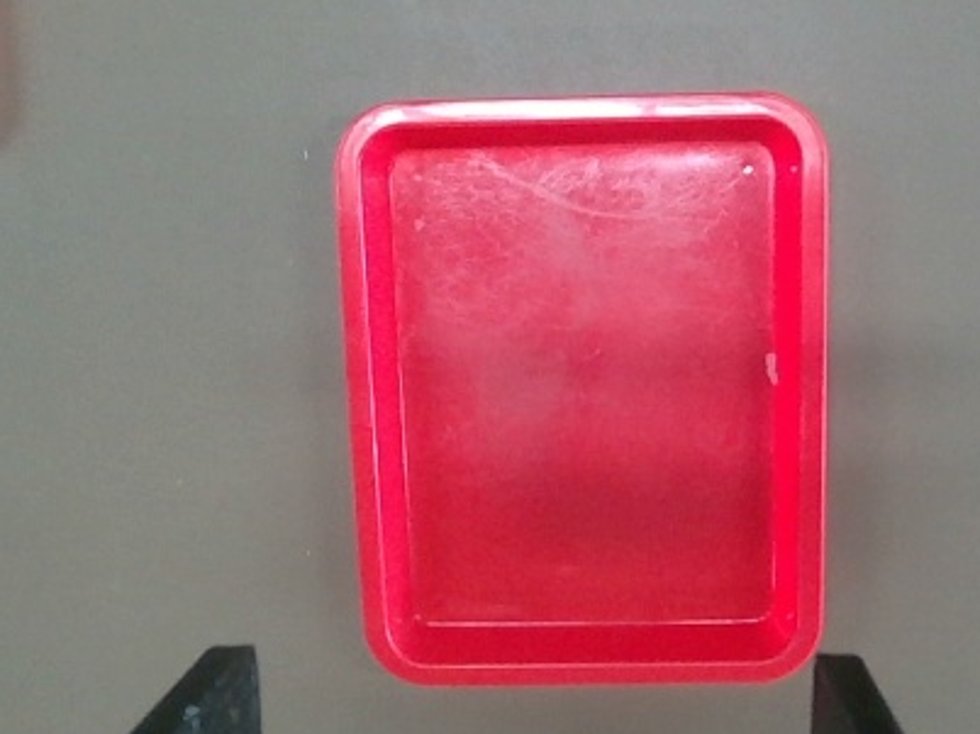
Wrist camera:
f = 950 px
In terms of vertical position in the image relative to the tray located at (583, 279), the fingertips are further down.
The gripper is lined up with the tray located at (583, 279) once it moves 0.0 cm to the right and 4.5 cm up.
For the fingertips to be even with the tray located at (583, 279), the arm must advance 38.9 cm.
